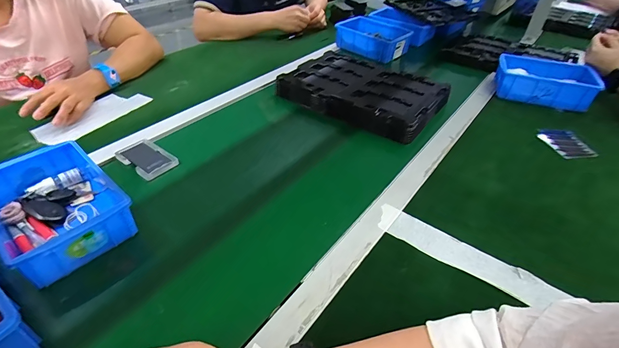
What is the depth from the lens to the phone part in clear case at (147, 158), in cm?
58.1
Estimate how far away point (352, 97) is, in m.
0.74
